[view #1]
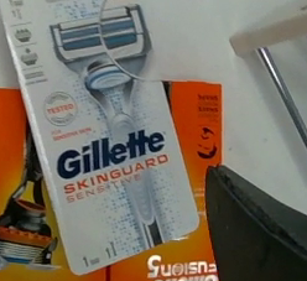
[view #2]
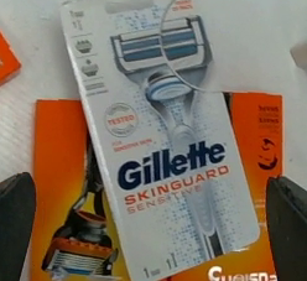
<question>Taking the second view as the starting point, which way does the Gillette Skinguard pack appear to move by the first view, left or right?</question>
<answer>left</answer>
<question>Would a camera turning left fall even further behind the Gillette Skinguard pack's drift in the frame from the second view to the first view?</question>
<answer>no</answer>
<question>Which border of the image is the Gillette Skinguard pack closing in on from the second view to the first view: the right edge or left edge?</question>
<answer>left edge</answer>
